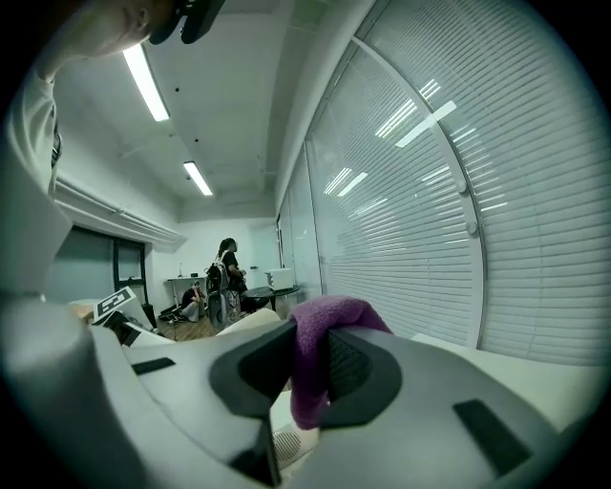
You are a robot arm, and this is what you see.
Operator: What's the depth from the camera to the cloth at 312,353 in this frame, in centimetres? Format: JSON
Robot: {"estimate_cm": 7.5}
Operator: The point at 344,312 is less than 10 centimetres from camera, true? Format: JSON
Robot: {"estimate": true}
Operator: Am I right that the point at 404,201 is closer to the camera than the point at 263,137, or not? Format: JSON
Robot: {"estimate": true}
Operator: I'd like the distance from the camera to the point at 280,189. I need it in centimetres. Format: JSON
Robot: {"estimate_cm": 313.0}
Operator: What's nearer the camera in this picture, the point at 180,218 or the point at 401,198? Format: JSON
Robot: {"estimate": "point at 401,198"}
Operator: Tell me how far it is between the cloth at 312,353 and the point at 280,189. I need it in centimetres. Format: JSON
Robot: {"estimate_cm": 341.2}
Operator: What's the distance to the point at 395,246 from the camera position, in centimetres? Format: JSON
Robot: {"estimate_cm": 52.3}
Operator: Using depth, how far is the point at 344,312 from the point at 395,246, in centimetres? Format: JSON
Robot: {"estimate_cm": 55.1}
